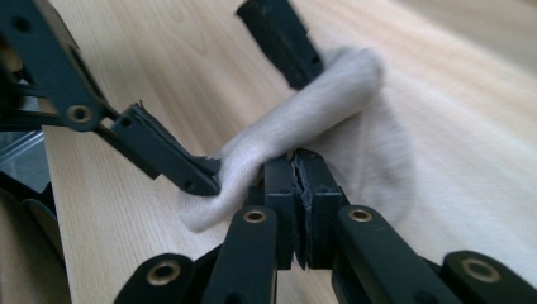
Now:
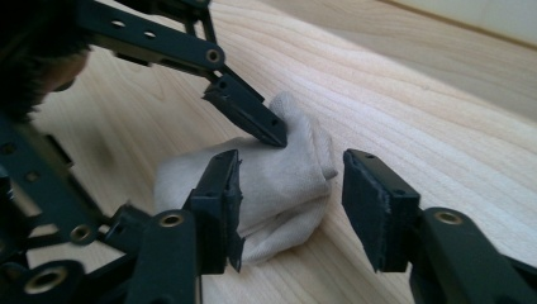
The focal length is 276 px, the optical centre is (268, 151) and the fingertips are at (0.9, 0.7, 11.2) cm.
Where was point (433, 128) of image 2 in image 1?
[510, 121]
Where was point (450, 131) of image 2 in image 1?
[531, 127]
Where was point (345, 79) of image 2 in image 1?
[411, 55]
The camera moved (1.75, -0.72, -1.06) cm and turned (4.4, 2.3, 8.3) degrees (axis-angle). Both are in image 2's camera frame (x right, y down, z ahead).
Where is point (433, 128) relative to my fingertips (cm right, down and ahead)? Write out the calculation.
Same point in image 1: (510, 121)
Lens distortion: small
Without the rotation = (510, 121) rotated by (-4.4, -2.3, -8.3) degrees = (484, 111)
Parallax in x = 484 - 433 = 51 px
Pixels from centre = 484 - 268 = 216 px
Depth = (focal length · move right - pixels from centre · move ahead) / parallax = (276 · 1.75 - 216 · (-1.06)) / 51 = (483 - (-228.96)) / 51 = 711.96 / 51 = 14.0 cm
Right of the camera = (x - centre x) · depth / focal length = (433 - 268) · 14.0 / 276 = 8.4 cm
Down from the camera = (y - centre y) · depth / focal length = (128 - 151) · 14.0 / 276 = -1.2 cm
Offset = (right, down, depth) - fingertips = (8.4, -1.2, 14.0) - (0.9, 0.7, 11.2) = (7.5, -1.9, 2.8) cm
If I closed now, would that point be between the fingertips? no
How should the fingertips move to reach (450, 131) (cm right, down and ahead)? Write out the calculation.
Same point in image 1: (531, 127)
Lens distortion: small
Without the rotation = (531, 127) rotated by (-4.4, -2.3, -8.3) degrees = (504, 113)
Parallax in x = 504 - 450 = 54 px
Pixels from centre = 504 - 268 = 236 px
Depth = (focal length · move right - pixels from centre · move ahead) / parallax = (276 · 1.75 - 236 · (-1.06)) / 54 = (483 - (-250.16)) / 54 = 733.16 / 54 = 13.6 cm
Right of the camera = (x - centre x) · depth / focal length = (450 - 268) · 13.6 / 276 = 9.0 cm
Down from the camera = (y - centre y) · depth / focal length = (131 - 151) · 13.6 / 276 = -1.0 cm
Offset = (right, down, depth) - fingertips = (9.0, -1.0, 13.6) - (0.9, 0.7, 11.2) = (8.1, -1.7, 2.4) cm
If I closed now, would that point be between the fingertips? no
